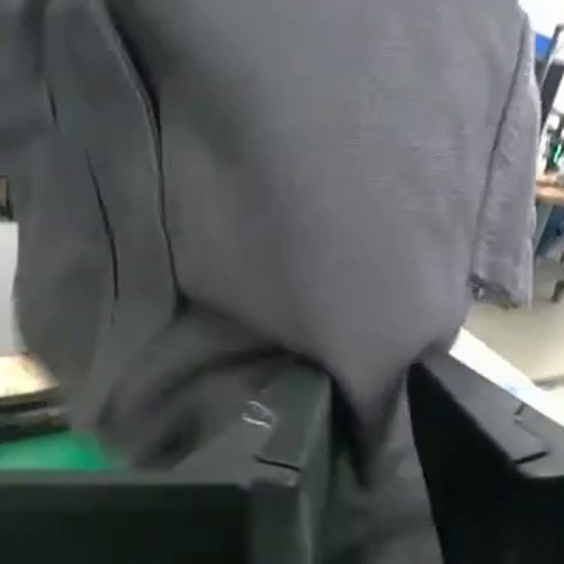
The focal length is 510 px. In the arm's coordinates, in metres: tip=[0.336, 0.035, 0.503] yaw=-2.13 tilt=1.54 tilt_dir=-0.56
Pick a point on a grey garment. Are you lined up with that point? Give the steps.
Grey garment: at (260, 154)
Going straight down, the gripper lands at: (381, 366)
Error right in the image ≈ -0.031 m
Error up in the image ≈ 0.006 m
Image right, in the arm's axes = (cos(yaw), sin(yaw)) = (cos(-2.13), sin(-2.13)) = (-0.531, -0.848)
Image up, in the arm's axes = (-sin(yaw), cos(yaw)) = (0.848, -0.531)
Move = error right * image right + error up * image up = -0.031 * (-0.531, -0.848) + 0.006 * (0.848, -0.531) = (0.022, 0.023) m
Target = tip + move = (0.336, 0.035) + (0.022, 0.023) = (0.358, 0.058) m
Length of the move = sqrt(0.022^2 + 0.023^2) = 0.032 m
Lined up (within 0.02 m)? 0.032 >= 0.02, so no
